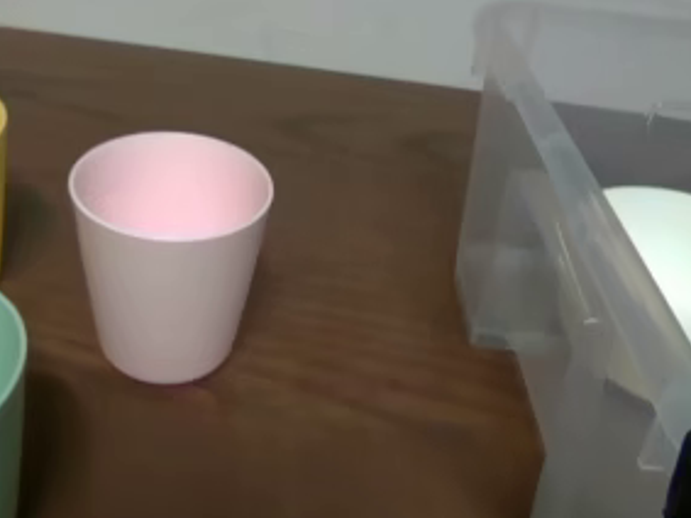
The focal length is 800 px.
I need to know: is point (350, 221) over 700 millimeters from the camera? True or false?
false

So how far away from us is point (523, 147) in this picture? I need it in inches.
10.8 inches from the camera.

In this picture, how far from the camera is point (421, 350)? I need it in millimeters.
It's about 373 millimeters away.

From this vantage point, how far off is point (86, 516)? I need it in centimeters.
Close to 27.6 centimeters.

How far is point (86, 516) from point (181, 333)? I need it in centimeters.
My estimate is 7.3 centimeters.

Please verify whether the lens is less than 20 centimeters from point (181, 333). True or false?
false

